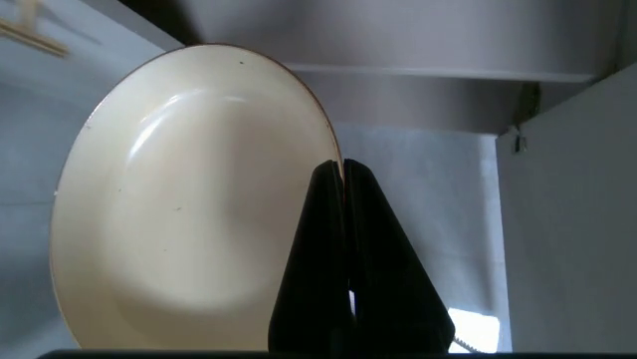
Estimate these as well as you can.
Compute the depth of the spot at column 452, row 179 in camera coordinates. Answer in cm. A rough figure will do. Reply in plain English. The spot at column 452, row 179 has a depth from the camera of 68 cm.
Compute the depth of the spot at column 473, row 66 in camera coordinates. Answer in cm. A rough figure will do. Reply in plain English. The spot at column 473, row 66 has a depth from the camera of 31 cm.
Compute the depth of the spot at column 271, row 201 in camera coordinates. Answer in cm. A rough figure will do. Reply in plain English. The spot at column 271, row 201 has a depth from the camera of 16 cm.
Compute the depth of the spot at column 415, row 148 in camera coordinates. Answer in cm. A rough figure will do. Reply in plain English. The spot at column 415, row 148 has a depth from the camera of 70 cm.
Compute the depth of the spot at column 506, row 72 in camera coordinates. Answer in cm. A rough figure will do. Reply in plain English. The spot at column 506, row 72 has a depth from the camera of 30 cm.
